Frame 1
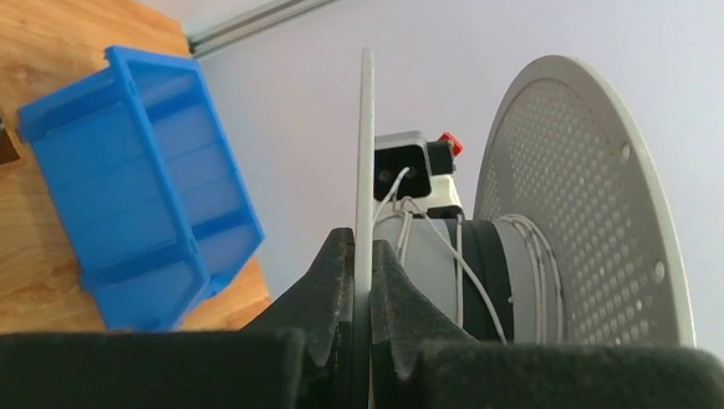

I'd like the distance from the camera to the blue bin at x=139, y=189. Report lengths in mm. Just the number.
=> 441
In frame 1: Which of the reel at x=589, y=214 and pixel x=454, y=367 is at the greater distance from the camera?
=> reel at x=589, y=214
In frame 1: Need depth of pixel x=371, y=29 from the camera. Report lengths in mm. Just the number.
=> 861
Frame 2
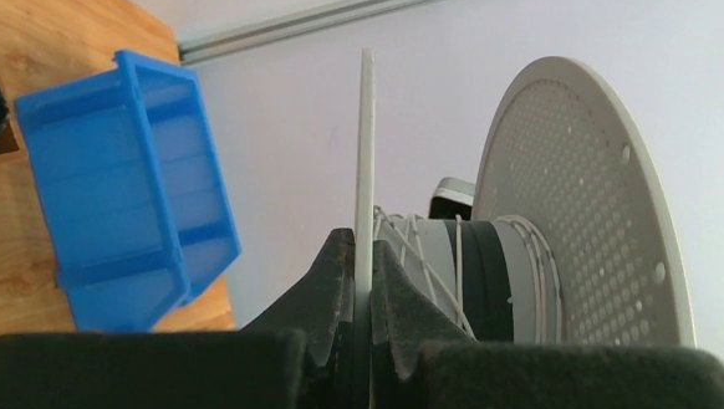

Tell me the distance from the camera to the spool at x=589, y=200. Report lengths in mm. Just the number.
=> 150
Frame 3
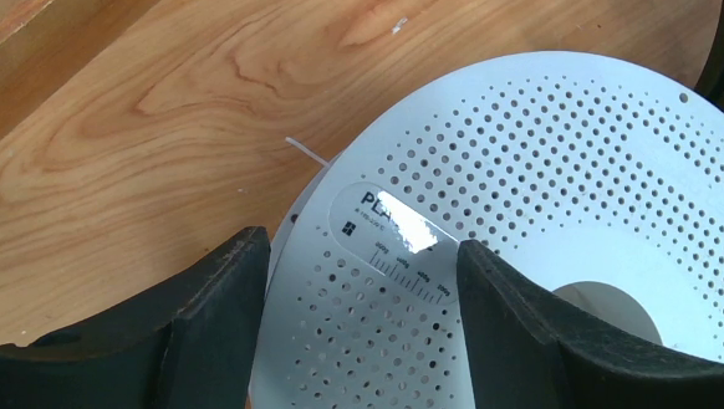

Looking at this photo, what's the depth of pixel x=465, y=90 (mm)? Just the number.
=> 159
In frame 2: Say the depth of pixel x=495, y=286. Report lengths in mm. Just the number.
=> 172
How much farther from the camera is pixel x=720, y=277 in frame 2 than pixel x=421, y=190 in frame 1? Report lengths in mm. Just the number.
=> 478
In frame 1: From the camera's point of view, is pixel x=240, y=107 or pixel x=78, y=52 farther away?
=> pixel x=240, y=107
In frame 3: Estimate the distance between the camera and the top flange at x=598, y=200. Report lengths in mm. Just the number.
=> 166
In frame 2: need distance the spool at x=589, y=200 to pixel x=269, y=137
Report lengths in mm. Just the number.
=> 794
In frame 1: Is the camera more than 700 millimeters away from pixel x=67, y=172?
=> no
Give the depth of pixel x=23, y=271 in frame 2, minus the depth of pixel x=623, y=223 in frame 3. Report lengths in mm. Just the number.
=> 255
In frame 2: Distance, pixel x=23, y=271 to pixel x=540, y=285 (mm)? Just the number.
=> 410
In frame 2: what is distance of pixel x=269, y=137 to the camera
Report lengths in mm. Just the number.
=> 905
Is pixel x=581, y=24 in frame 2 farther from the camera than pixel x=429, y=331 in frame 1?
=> yes
